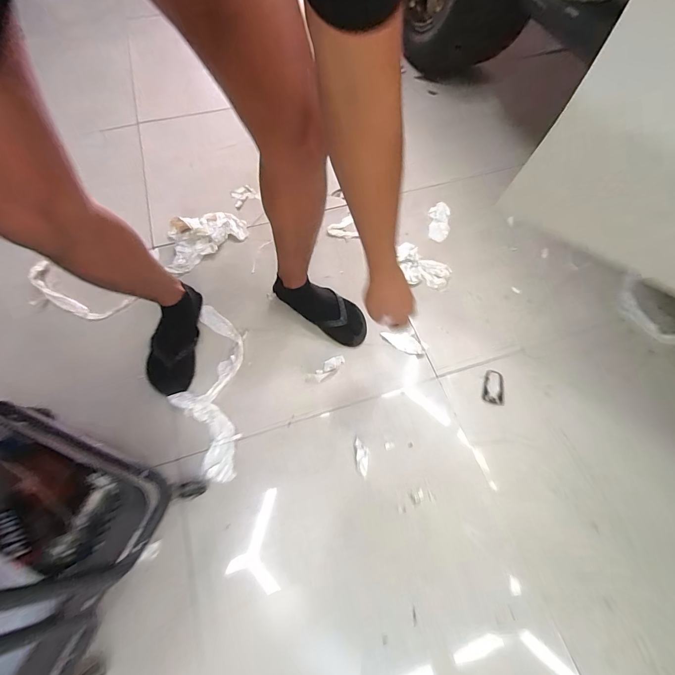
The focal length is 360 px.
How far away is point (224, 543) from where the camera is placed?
694 mm

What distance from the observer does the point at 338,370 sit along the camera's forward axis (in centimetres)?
84.7

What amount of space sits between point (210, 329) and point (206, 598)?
1.831ft

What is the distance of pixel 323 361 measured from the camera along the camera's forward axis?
2.808ft

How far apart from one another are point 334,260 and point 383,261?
55.4 centimetres

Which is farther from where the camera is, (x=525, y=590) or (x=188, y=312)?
(x=188, y=312)

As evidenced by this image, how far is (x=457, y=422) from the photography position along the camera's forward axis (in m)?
0.79

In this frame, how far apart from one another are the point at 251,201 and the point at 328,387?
2.207ft

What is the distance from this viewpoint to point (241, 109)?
1.563 feet

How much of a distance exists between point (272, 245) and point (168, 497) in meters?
0.68

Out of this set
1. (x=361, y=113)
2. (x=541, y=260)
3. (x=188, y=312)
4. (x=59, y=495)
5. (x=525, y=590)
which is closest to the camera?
(x=361, y=113)

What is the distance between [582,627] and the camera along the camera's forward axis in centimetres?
63.7

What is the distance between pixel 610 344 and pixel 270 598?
966 millimetres

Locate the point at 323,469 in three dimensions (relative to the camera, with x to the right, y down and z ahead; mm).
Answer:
(-29, 279, 754)

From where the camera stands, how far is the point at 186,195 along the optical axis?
46.89 inches

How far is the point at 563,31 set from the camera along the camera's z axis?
0.90 meters

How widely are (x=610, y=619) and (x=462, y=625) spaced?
280mm

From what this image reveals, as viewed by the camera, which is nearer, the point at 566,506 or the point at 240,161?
the point at 566,506

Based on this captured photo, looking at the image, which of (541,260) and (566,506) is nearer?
(566,506)

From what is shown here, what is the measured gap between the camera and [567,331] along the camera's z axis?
36.55 inches

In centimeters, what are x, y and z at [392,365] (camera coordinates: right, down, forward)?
(13.1, 6.7, 85.3)

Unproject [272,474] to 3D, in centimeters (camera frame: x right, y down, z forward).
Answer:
(-13.6, 29.0, 75.3)

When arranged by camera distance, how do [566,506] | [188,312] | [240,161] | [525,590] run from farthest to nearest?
1. [240,161]
2. [188,312]
3. [566,506]
4. [525,590]
